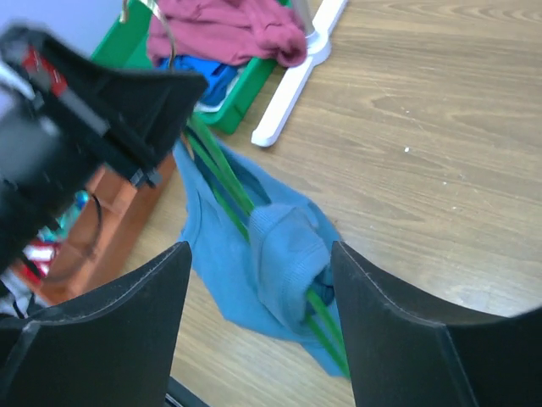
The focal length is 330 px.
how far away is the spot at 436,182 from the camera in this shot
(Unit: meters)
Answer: 0.411 meters
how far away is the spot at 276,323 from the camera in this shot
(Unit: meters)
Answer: 0.404 meters
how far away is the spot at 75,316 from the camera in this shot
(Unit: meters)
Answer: 0.071 meters
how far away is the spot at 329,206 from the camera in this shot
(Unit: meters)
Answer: 0.450 meters
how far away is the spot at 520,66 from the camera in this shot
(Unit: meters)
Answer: 0.421 meters
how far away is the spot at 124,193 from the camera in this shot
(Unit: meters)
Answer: 0.583 meters
